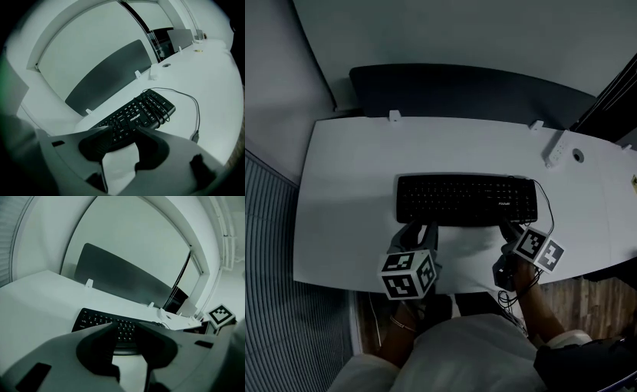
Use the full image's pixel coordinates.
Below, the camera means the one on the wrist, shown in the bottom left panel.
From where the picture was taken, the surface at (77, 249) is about 0.459 metres away.
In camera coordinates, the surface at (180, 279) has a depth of 0.901 metres.
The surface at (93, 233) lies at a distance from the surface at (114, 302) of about 0.571 metres.
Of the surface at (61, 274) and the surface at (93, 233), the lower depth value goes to the surface at (93, 233).
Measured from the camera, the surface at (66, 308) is 0.240 metres away.
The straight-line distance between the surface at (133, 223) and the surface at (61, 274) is 0.790 metres.
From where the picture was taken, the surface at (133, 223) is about 0.445 metres away.
